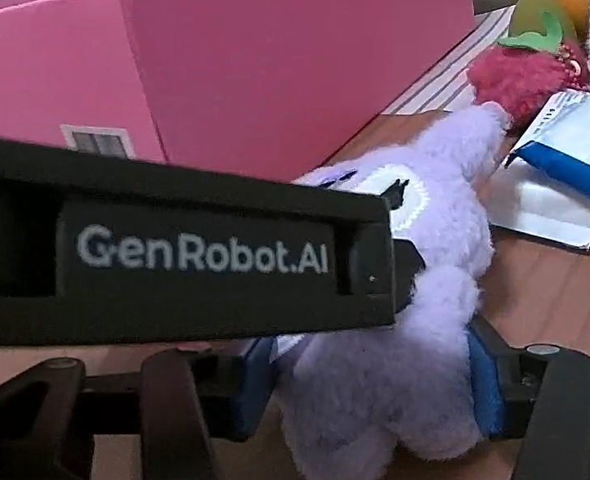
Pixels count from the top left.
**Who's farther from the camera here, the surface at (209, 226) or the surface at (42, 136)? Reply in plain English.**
As for the surface at (209, 226) and the surface at (42, 136), the farther away is the surface at (42, 136).

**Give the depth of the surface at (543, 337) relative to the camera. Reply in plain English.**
The surface at (543, 337) is at a depth of 16.4 centimeters.

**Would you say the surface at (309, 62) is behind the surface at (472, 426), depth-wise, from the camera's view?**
yes

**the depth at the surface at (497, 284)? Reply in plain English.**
Looking through the camera, the surface at (497, 284) is about 18.9 centimeters away.

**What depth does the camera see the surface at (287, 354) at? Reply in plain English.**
Relative to the camera, the surface at (287, 354) sits at a depth of 12.8 centimeters.

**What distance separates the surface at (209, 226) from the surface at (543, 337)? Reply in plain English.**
The real-world distance between the surface at (209, 226) and the surface at (543, 337) is approximately 13.5 centimeters.

